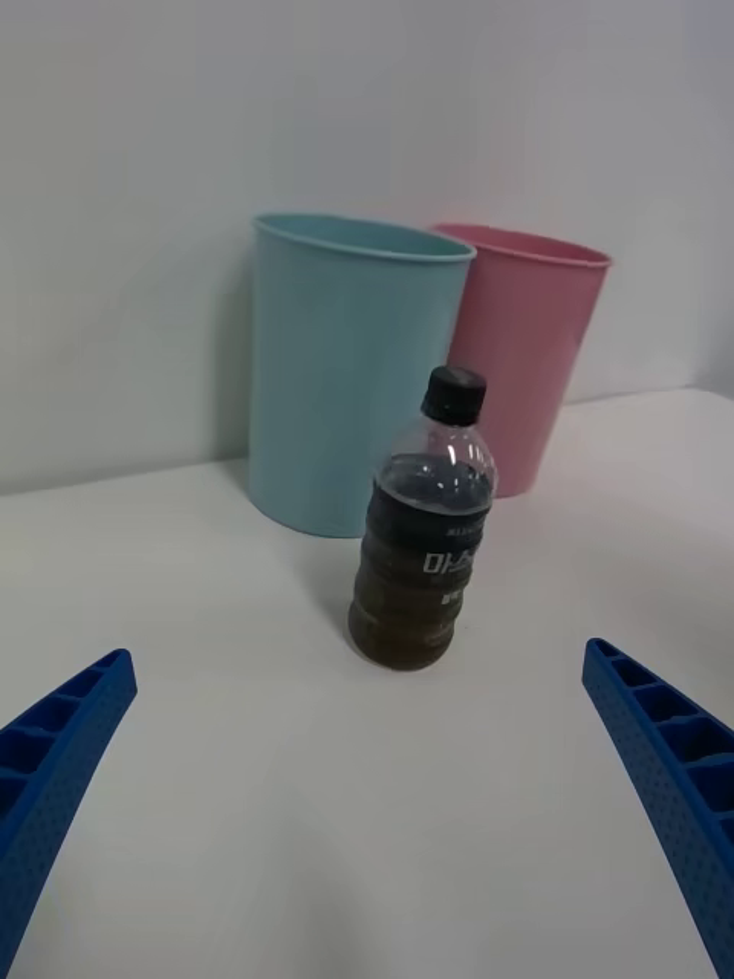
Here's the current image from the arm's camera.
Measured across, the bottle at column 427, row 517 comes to 6.2 cm.
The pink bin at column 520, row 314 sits 47.9 cm from the camera.
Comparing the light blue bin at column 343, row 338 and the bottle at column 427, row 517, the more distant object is the light blue bin.
